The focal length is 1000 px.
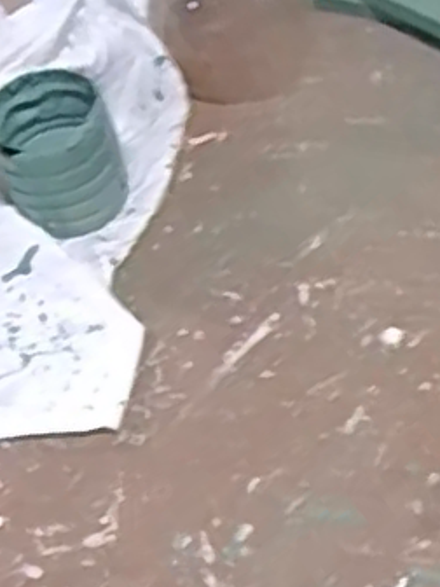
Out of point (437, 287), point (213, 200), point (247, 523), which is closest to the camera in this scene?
point (247, 523)

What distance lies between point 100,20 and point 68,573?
0.32 metres

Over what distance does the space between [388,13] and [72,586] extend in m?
0.39

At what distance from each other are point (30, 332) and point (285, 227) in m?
0.15

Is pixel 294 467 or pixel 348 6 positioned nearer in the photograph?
pixel 294 467

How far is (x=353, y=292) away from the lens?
53.2cm

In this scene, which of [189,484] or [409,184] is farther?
[409,184]

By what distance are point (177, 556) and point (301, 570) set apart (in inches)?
2.29

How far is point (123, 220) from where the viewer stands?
0.58 m

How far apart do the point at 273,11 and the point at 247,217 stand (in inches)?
5.57

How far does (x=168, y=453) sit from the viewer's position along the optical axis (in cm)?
49.0

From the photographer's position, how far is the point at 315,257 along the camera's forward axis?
21.57 inches

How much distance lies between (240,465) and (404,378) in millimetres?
94

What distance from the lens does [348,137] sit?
1.945 ft

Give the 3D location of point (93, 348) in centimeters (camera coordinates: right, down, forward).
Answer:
(-6.5, 2.9, 53.3)

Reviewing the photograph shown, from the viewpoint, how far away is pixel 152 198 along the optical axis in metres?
0.59

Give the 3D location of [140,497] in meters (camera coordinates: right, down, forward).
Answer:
(-0.038, 0.097, 0.478)

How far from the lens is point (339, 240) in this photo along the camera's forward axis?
0.55 meters

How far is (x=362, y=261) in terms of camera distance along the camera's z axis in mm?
541

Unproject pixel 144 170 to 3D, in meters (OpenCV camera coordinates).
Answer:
(-0.043, -0.070, 0.598)

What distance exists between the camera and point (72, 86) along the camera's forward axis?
1.871 feet

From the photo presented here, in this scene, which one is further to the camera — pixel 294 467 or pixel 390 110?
pixel 390 110

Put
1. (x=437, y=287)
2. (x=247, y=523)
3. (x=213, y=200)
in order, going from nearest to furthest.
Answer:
(x=247, y=523), (x=437, y=287), (x=213, y=200)
